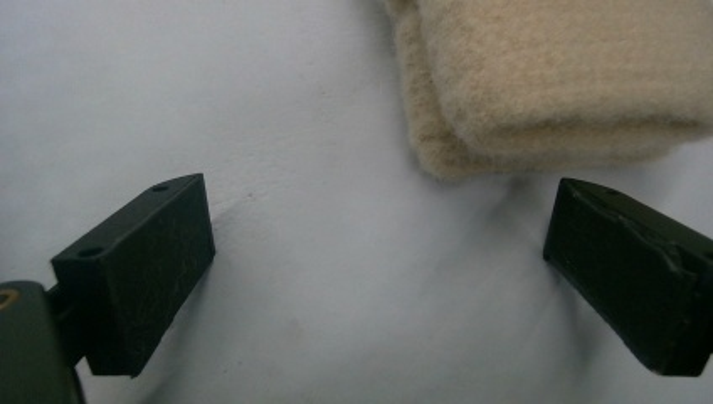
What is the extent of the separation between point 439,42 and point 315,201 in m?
0.053

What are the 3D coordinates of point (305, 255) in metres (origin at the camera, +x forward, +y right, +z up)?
(0.098, -0.014, -0.014)

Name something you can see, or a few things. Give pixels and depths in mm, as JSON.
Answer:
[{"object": "cuff", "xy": [557, 76], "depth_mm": 78}]

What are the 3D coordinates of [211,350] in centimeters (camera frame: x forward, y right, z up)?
(8.7, -3.5, -3.6)

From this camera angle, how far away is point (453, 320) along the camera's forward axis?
92 millimetres

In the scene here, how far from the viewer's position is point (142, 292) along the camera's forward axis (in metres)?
0.065

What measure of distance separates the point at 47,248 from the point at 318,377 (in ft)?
0.261

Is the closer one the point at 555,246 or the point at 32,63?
the point at 555,246

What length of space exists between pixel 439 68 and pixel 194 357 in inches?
3.64

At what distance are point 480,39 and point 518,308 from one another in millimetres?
67

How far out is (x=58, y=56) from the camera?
0.403ft

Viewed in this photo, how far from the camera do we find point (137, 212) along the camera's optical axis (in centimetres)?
6.9

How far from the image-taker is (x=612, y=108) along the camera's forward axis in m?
0.078

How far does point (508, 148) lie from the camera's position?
3.44 inches

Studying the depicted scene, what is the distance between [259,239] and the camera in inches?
3.91

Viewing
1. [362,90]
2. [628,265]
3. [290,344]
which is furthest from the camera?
[362,90]

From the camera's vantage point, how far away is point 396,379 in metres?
0.086
